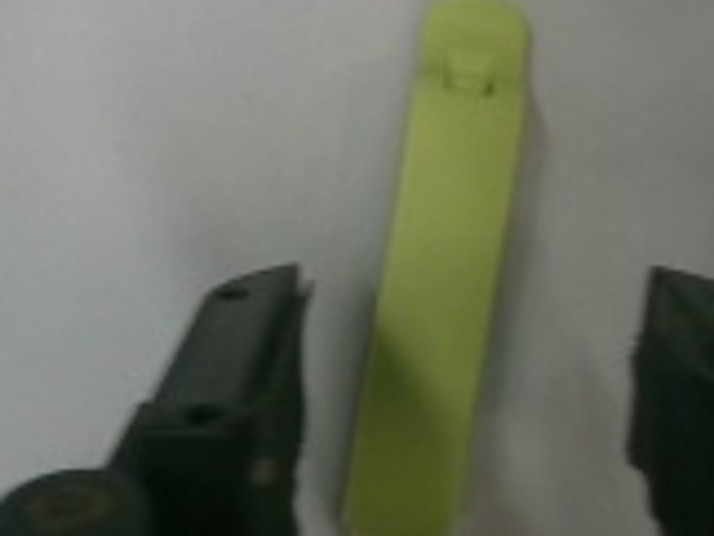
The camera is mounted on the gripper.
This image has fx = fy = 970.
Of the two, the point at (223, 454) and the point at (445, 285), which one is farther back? the point at (445, 285)
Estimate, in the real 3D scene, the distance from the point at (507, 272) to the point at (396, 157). around 0.020 m
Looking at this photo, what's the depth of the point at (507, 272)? around 0.121 m
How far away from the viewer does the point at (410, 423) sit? around 0.110 m
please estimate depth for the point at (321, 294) around 0.121 m
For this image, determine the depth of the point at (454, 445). around 0.110 m
